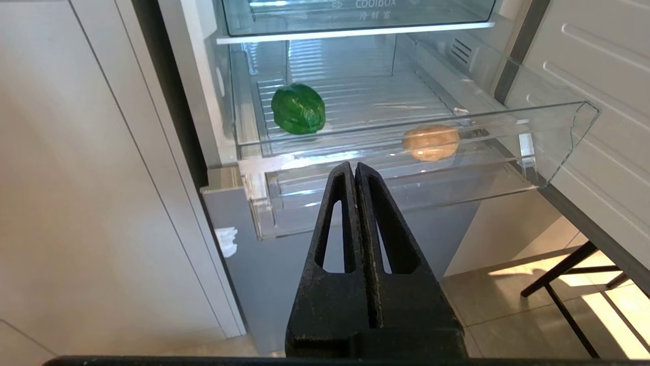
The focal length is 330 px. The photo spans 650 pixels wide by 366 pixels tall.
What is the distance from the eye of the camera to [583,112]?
431 millimetres

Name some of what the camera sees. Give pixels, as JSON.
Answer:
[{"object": "dark-green bell pepper", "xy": [298, 108]}, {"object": "tan potato", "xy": [430, 143]}, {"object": "clear fridge drawer", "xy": [558, 132]}]

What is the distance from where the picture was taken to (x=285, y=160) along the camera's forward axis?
0.349m
